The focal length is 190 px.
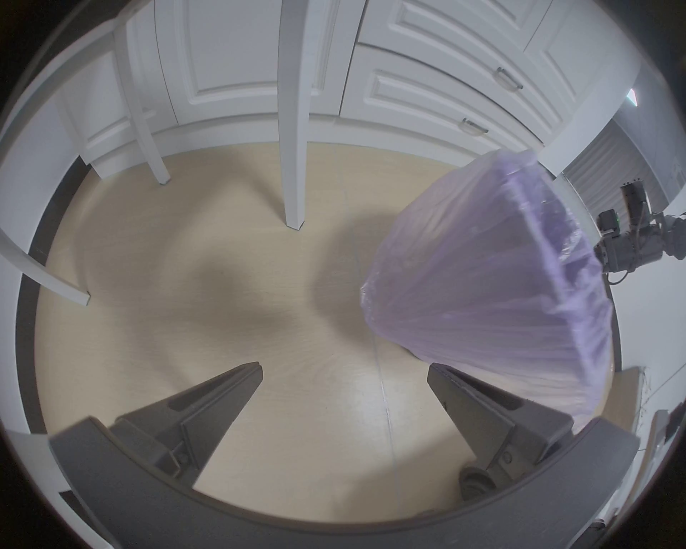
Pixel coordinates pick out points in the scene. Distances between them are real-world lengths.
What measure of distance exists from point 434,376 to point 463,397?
1.01 inches

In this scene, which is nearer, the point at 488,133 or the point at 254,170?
the point at 254,170

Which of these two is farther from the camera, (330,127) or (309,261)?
(330,127)

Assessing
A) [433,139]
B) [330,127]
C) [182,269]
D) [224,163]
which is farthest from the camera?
[433,139]

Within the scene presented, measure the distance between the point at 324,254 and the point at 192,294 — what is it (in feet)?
0.747

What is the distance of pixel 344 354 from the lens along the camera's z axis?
25.7cm

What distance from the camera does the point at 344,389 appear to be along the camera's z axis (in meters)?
0.238

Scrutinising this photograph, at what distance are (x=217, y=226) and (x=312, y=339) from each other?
10.25 inches

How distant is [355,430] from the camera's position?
0.216 metres

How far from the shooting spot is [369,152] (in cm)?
46.4

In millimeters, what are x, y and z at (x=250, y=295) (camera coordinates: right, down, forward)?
(-140, 30, 261)

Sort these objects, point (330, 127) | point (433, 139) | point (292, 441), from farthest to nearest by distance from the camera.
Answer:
point (433, 139) → point (330, 127) → point (292, 441)

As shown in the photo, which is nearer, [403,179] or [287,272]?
[287,272]

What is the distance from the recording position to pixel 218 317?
0.239 meters

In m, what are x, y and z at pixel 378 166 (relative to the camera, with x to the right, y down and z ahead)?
(0.094, -0.290, 0.443)

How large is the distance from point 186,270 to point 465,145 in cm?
80.6

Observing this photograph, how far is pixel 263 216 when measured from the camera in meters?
0.316

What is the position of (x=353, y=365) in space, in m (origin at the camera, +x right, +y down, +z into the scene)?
(0.016, 0.131, 0.253)

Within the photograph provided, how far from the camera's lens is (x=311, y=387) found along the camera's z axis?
0.756 ft

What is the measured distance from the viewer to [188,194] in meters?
0.306

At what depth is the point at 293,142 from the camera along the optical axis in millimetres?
172

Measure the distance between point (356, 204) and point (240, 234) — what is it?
0.232 m

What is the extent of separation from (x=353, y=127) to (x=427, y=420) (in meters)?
0.658
